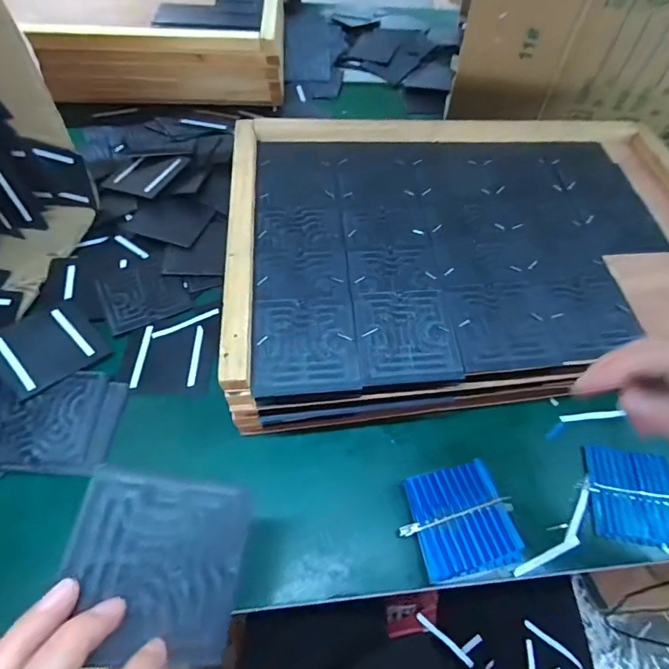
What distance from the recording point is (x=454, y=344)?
1.082ft

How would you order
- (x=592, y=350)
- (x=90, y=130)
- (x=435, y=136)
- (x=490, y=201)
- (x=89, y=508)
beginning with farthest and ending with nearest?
(x=90, y=130)
(x=435, y=136)
(x=490, y=201)
(x=592, y=350)
(x=89, y=508)

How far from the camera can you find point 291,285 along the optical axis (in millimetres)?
353

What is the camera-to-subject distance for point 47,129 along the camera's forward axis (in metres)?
0.434

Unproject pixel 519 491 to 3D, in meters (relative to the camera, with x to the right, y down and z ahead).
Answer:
(0.159, 0.133, 0.358)

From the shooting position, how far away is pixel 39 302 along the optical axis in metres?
0.432

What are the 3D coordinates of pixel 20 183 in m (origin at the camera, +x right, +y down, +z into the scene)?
(-0.325, -0.160, 0.463)

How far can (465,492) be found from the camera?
33.7cm

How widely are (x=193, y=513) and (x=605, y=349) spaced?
317 mm

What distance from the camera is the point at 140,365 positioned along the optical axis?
1.351ft

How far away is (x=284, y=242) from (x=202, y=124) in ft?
1.157

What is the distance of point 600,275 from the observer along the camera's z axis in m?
0.364

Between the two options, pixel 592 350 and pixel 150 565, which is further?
pixel 592 350

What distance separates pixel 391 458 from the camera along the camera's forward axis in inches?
14.73

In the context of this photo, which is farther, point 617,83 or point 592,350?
point 617,83

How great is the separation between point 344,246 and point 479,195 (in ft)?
0.511

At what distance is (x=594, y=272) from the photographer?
1.198ft

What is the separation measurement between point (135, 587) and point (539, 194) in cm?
45.1

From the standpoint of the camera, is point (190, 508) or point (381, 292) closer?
point (190, 508)

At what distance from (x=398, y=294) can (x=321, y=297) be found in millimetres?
64

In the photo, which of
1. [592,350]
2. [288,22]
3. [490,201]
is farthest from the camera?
[288,22]

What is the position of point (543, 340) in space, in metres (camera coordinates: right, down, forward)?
(0.169, 0.004, 0.329)

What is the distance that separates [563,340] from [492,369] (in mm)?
66
